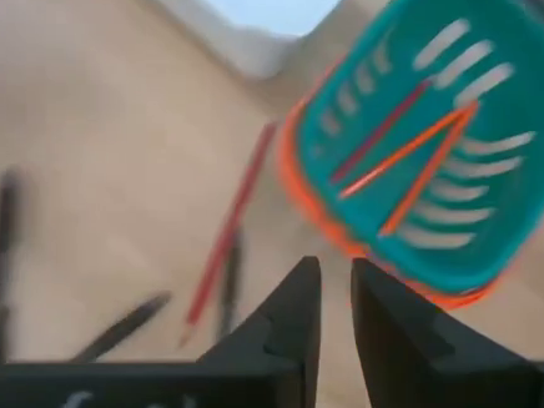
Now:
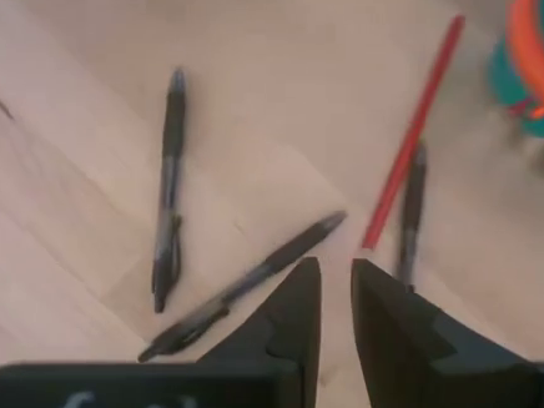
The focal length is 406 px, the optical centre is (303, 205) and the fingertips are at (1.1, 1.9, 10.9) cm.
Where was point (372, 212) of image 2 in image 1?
[196, 291]
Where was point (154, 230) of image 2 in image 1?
out of view
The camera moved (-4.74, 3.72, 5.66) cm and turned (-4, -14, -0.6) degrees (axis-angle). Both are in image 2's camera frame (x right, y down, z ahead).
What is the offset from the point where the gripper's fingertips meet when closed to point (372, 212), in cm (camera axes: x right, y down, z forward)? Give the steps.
In image 1: (196, 291)
Lens distortion: small
With the camera's turn undone = (196, 291) rotated by (4, 14, 0.6) degrees = (298, 259)
Parallax in x = 298 - 372 = -74 px
Pixels from centre = 298 - 303 = -5 px
Depth = (focal length · move right - pixels from centre · move ahead) / parallax = (406 · (-4.74) - (-5) · 5.66) / (-74) = (-1924.44 - (-28.3)) / (-74) = -1896.14 / (-74) = 25.6 cm
Right of the camera = (x - centre x) · depth / focal length = (372 - 303) · 25.6 / 406 = 4.4 cm
Down from the camera = (y - centre y) · depth / focal length = (212 - 205) · 25.6 / 406 = 0.4 cm
From the fingertips = (right, down, depth) - fingertips = (4.4, 0.4, 25.6) - (1.1, 1.9, 10.9) = (3.3, -1.5, 14.7) cm
Between the fingers? no
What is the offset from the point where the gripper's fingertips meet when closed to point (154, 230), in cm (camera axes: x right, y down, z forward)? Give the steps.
In image 1: out of view, so can't triangulate
Depth by eye ≈ 24.4 cm
Right of the camera = (x - centre x) · depth / focal length = (154 - 303) · 24.4 / 406 = -9.0 cm
Down from the camera = (y - centre y) · depth / focal length = (230 - 205) · 24.4 / 406 = 1.5 cm
From the fingertips = (right, down, depth) - fingertips = (-9.0, 1.5, 24.4) - (1.1, 1.9, 10.9) = (-10.1, -0.4, 13.5) cm
Between the fingers? no
